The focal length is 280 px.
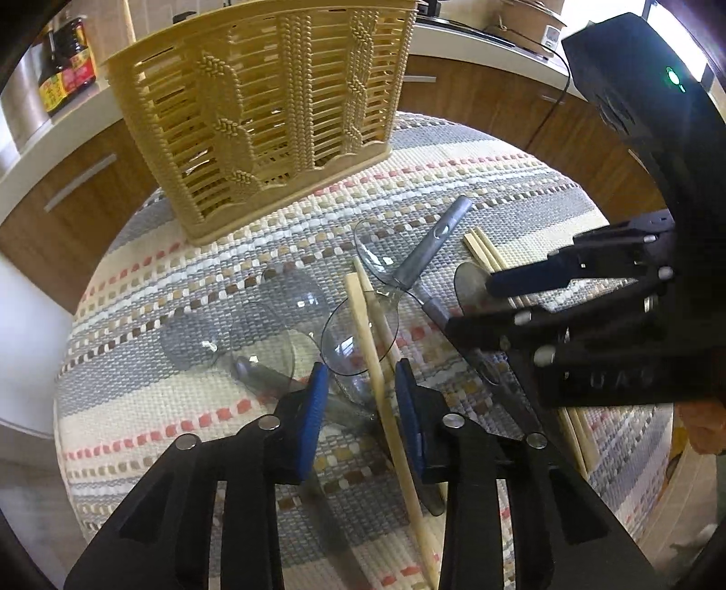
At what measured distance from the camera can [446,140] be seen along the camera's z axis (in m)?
0.240

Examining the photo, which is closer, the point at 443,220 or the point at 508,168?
the point at 443,220

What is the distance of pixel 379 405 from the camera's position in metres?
0.126

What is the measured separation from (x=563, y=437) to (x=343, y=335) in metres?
0.156

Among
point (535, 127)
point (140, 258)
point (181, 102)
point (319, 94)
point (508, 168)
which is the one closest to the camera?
point (181, 102)

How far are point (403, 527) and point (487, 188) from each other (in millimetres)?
255

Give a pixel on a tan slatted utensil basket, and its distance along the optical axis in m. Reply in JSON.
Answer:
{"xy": [268, 113], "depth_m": 0.120}

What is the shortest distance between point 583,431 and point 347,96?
267mm

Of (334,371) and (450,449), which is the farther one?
(334,371)

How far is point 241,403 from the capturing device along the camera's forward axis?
12.8 cm

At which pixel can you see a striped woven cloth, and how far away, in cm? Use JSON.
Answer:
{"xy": [453, 181], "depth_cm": 21.2}

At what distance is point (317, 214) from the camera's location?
18.4 cm

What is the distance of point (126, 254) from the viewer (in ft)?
0.525

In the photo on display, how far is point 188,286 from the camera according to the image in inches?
6.06

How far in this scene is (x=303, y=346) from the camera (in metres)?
0.144

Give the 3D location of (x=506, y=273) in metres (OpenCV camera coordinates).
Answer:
(0.083, -0.016, 0.146)

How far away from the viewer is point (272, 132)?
0.432ft

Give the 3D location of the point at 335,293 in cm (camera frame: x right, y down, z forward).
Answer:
(-1.6, -0.4, 15.9)

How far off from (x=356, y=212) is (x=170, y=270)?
0.137m
